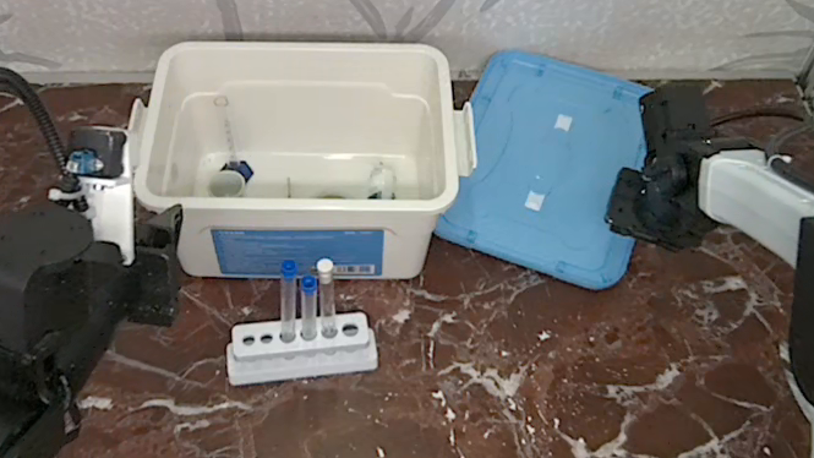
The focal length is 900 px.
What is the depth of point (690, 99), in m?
0.883
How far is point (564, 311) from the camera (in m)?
1.017
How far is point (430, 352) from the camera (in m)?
0.986
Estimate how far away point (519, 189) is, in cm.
112.4
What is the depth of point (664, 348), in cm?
98.7
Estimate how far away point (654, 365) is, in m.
0.978
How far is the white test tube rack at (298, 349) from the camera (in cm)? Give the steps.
Physical span ≈ 15.9 cm
Edges: (223, 354), (374, 344)
Span in pixels = √((374 − 223)² + (354 − 344)²) = 151 px
Depth = focal length × physical span ÷ span in pixels = 900 × 15.9 ÷ 151 = 94.8 cm
